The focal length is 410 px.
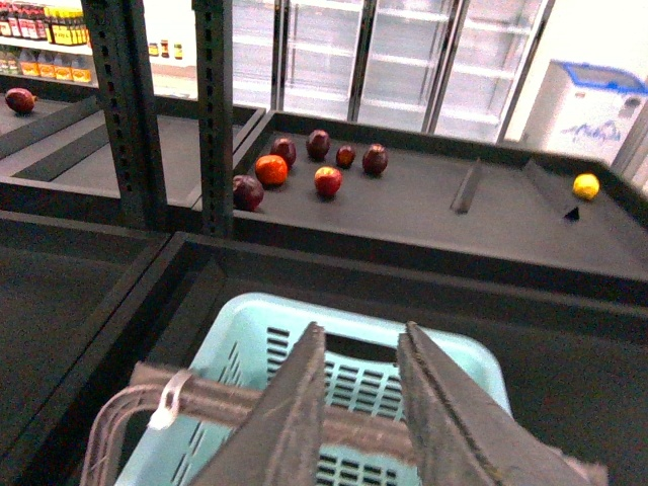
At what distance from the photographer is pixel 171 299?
671mm

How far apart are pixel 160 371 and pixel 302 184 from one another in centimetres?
94.8

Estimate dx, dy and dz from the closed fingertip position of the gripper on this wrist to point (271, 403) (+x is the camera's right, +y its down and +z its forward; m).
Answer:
(-0.018, 0.006, -0.032)

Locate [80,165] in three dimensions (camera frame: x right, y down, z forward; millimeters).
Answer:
(-667, -224, 1097)

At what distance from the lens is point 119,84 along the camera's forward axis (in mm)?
603

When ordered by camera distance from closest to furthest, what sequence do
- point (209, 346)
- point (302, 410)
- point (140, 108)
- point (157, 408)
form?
1. point (302, 410)
2. point (157, 408)
3. point (209, 346)
4. point (140, 108)

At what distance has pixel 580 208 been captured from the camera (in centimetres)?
121.2

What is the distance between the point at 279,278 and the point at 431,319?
28.0 cm

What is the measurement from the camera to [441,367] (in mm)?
79

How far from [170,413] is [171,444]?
130 mm

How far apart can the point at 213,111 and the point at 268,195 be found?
0.453 metres

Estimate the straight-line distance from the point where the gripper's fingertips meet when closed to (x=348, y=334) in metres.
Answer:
0.328

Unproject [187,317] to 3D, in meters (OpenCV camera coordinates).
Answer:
(-0.211, 0.109, 0.625)

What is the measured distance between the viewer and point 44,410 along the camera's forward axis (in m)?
0.435

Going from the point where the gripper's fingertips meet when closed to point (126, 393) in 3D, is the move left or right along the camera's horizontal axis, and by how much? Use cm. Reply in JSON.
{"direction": "left", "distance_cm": 11.0}

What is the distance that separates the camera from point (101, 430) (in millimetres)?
209

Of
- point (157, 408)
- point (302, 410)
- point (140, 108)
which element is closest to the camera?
point (302, 410)

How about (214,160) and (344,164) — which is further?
(344,164)

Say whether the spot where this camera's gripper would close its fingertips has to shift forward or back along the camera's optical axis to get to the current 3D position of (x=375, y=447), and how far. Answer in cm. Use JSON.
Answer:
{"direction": "forward", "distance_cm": 9.2}

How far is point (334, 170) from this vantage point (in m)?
1.088

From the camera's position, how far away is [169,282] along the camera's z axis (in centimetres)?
66.8

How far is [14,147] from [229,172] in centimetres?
81.2

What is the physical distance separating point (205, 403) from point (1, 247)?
0.791m

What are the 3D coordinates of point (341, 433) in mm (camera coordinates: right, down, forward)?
(9, 90, 195)

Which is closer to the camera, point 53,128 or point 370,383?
point 370,383

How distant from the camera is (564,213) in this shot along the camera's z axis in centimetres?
115.4

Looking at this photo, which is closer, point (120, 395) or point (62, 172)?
point (120, 395)
